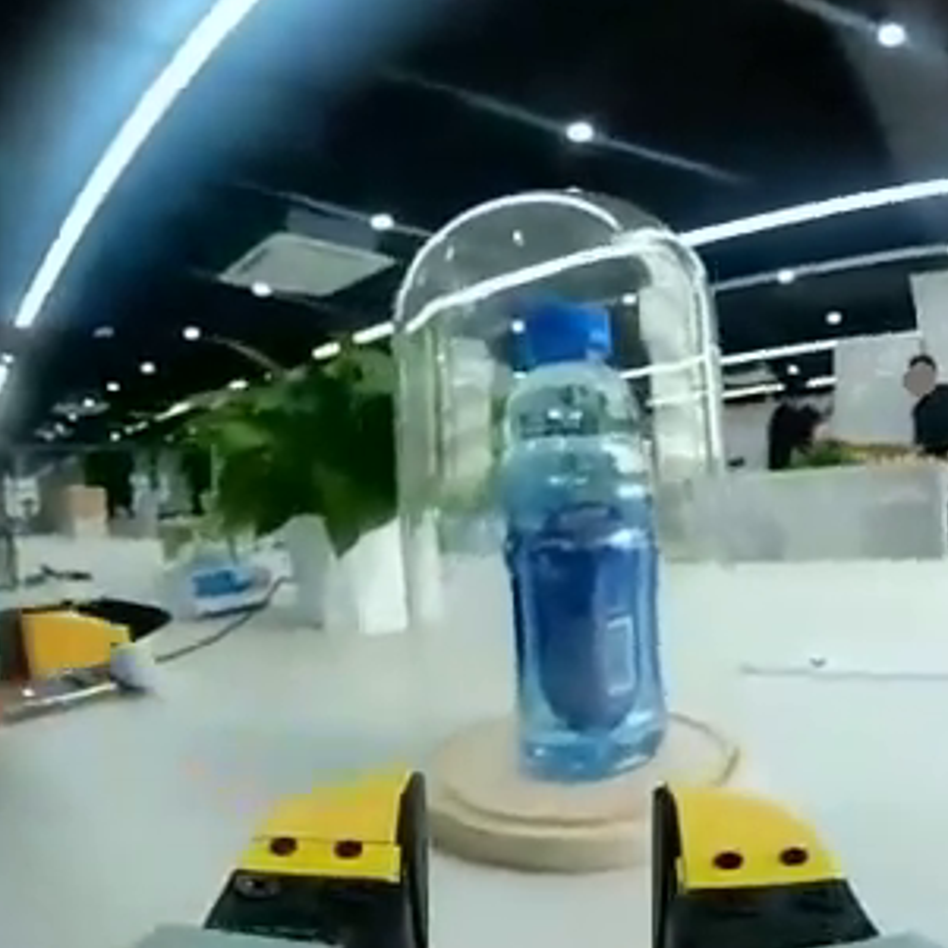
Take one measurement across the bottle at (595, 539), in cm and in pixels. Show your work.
Physical size ≈ 6.5 cm
Opposite edges: (504, 547), (654, 535)
Apparent size = sqrt((654 - 504)^2 + (547 - 535)^2) = 150 px
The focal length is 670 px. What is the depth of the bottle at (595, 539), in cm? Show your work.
Depth = focal length * physical size / apparent size = 670 * 6.5 / 150 = 29.0 cm
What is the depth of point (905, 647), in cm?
46.3
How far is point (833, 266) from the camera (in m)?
4.58
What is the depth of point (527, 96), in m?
2.85
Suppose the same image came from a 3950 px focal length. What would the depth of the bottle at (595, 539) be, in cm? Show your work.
Depth = focal length * physical size / apparent size = 3950 * 6.5 / 150 = 171.2 cm
